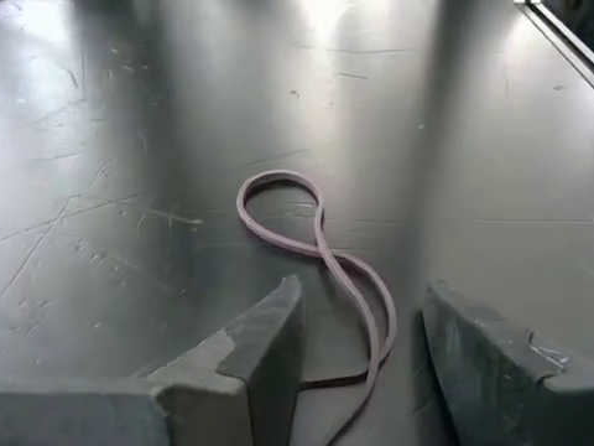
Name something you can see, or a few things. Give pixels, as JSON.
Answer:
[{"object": "dark brownish rubber band", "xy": [324, 248]}]

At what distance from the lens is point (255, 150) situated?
0.500ft

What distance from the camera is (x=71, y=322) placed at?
10.5 cm

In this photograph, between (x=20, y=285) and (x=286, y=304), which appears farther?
(x=20, y=285)

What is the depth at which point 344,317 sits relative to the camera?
0.346 feet

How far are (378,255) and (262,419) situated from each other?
6.7 centimetres

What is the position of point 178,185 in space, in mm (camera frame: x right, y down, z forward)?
(-40, -13, 139)

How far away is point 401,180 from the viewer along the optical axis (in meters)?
0.14

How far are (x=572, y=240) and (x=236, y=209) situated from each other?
109 mm

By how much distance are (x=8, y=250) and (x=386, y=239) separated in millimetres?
110

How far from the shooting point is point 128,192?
13.6 centimetres

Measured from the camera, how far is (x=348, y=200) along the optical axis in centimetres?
13.4

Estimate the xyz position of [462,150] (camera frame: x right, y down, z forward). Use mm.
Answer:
(65, -29, 153)

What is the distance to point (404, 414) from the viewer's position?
0.09 meters

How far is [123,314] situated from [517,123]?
0.547ft

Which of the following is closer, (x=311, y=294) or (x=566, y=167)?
(x=311, y=294)

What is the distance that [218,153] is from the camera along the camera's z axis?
151 millimetres

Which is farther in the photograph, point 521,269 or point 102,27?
point 102,27
